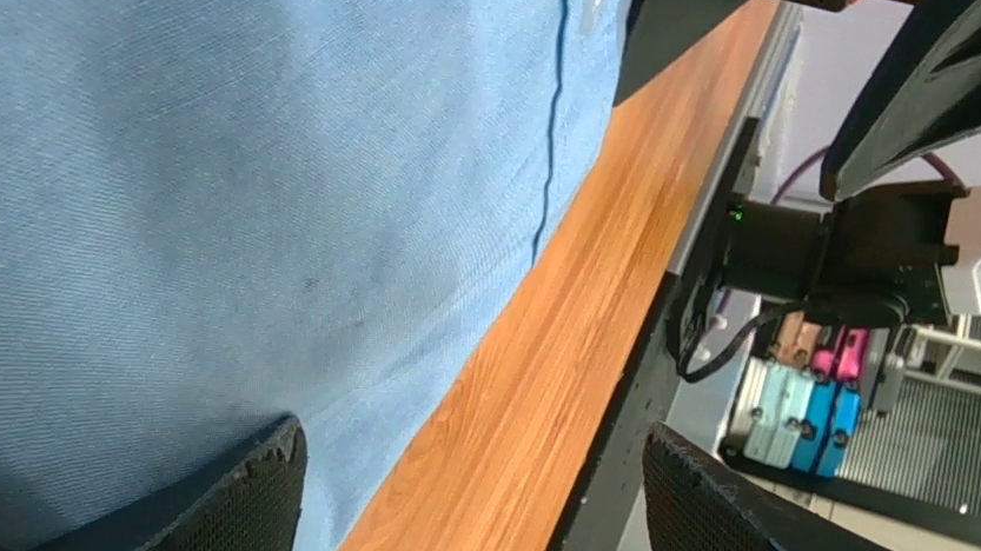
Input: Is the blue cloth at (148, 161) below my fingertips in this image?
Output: no
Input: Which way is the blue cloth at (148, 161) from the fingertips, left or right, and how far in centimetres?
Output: left by 4.0 cm
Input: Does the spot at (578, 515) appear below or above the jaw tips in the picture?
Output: below
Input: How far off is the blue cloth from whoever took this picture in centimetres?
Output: 9.5 cm
